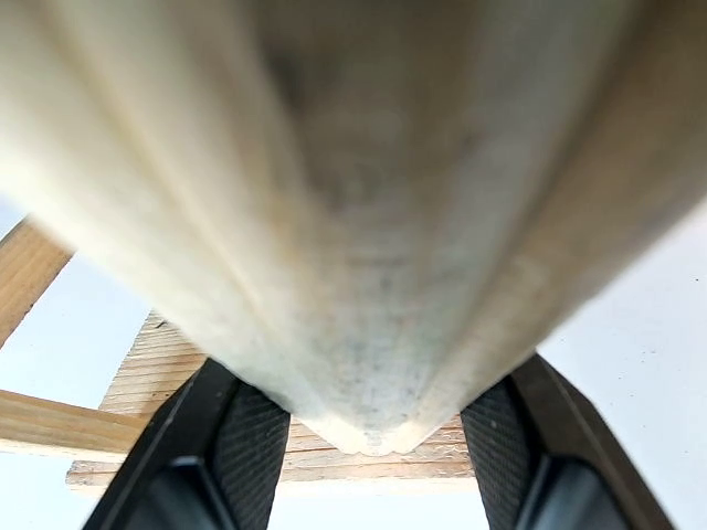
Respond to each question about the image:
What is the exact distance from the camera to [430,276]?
45mm

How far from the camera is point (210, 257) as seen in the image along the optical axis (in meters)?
0.045

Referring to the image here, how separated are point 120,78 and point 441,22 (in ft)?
0.098

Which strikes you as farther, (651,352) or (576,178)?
(651,352)

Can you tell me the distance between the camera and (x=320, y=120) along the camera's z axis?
0.108ft

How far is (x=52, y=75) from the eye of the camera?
31mm

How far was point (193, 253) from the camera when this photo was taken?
4.4 centimetres

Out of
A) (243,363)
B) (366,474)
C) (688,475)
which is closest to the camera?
(243,363)

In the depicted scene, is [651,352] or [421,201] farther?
[651,352]

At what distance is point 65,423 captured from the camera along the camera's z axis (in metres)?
0.126

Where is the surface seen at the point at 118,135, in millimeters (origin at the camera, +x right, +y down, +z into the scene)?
(-25, -16, 35)

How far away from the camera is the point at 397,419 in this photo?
0.075m

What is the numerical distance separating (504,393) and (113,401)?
18.9 centimetres

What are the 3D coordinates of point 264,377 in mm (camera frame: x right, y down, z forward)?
(-19, 18, 65)

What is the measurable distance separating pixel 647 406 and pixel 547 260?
211mm

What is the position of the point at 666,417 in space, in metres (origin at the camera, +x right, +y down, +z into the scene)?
(0.168, 0.073, 0.183)

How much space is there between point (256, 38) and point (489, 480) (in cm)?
8.2

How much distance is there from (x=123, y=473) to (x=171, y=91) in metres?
0.057

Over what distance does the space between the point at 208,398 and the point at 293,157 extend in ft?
0.156

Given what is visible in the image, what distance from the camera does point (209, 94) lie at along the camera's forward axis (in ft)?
0.105

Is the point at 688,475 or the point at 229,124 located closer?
the point at 229,124

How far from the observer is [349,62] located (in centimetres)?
3.0

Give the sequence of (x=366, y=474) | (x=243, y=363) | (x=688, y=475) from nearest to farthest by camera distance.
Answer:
(x=243, y=363)
(x=366, y=474)
(x=688, y=475)
